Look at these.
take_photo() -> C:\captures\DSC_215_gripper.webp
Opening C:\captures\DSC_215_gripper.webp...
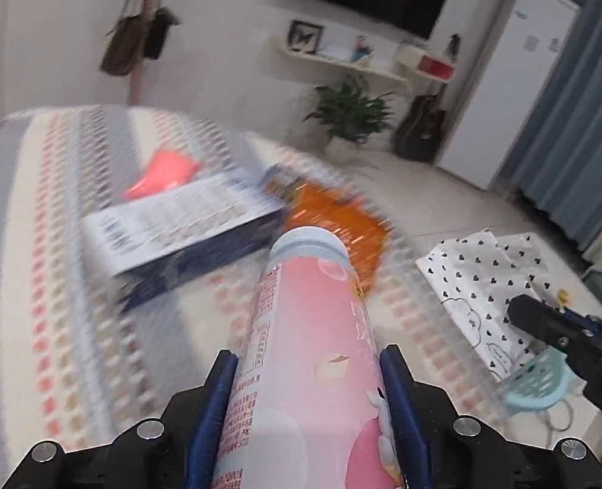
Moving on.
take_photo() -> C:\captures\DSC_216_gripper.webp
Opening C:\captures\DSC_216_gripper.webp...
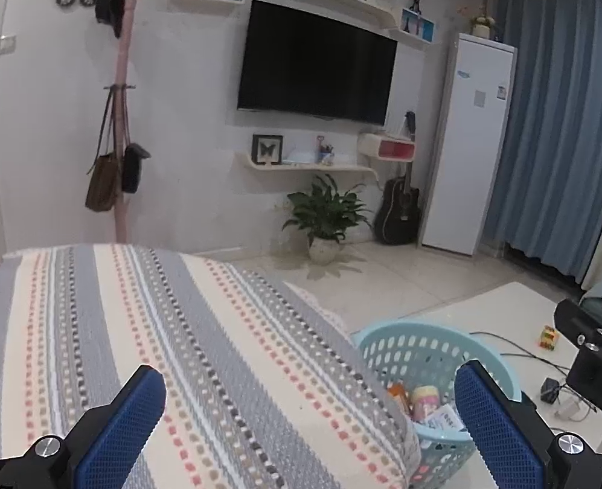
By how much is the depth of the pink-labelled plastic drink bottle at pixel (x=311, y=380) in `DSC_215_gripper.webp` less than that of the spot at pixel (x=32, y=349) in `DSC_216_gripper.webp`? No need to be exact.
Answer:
0.2m
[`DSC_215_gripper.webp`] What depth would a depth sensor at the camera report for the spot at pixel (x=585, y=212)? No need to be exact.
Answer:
2.1m
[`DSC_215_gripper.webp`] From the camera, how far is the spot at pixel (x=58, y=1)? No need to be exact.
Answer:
1.1m
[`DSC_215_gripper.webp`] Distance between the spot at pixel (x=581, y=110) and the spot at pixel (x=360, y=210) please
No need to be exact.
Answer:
2.8m
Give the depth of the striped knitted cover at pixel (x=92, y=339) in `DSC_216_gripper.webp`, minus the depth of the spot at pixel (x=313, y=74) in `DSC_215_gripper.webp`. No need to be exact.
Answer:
-1.6m
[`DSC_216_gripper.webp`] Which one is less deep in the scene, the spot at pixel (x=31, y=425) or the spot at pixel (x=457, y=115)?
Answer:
The spot at pixel (x=31, y=425)
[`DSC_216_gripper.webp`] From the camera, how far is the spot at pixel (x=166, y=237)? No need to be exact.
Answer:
2.0m
